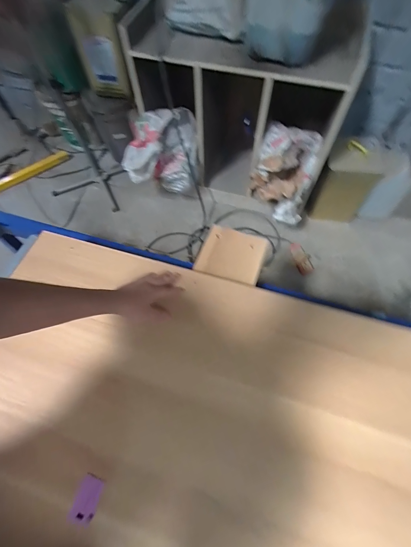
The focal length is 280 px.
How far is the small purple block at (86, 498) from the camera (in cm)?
44.6
